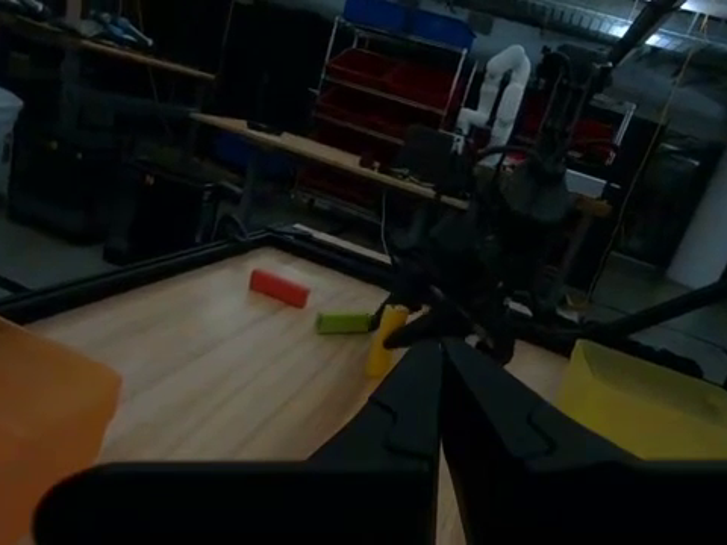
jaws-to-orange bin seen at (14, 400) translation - Left by 0.249 m, then down by 0.120 m, then forward by 0.161 m
